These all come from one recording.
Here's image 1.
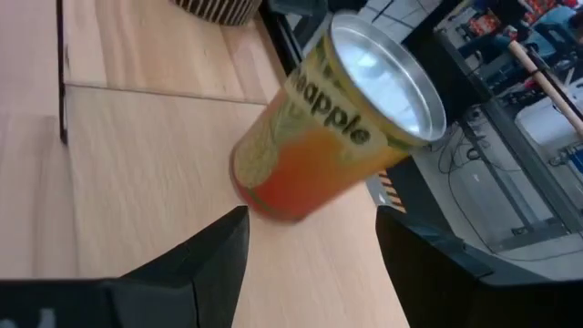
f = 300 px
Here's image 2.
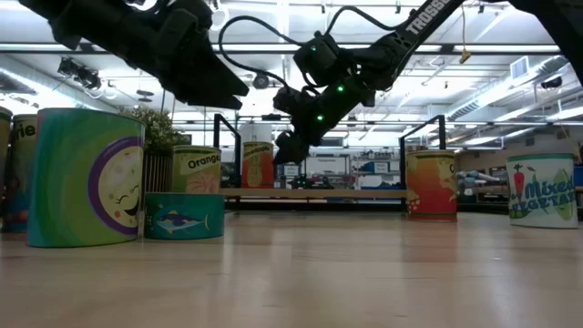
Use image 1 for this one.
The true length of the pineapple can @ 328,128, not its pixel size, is 0.11 m.
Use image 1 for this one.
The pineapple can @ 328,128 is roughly 0.06 m across.
